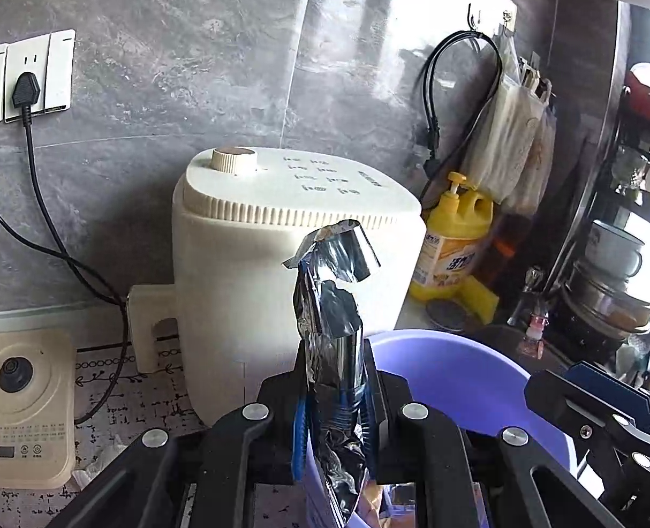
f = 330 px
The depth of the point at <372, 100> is 41.6 cm.
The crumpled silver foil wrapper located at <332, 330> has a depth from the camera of 8.9 cm.
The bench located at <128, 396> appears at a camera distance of 31.4 cm.
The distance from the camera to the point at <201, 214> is 19.2 cm.
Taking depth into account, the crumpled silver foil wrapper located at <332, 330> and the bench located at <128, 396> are 35.0 cm apart.
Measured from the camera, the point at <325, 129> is 40.9 cm away.
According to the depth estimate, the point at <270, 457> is 6.8 cm from the camera.
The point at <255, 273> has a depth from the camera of 19.9 cm.
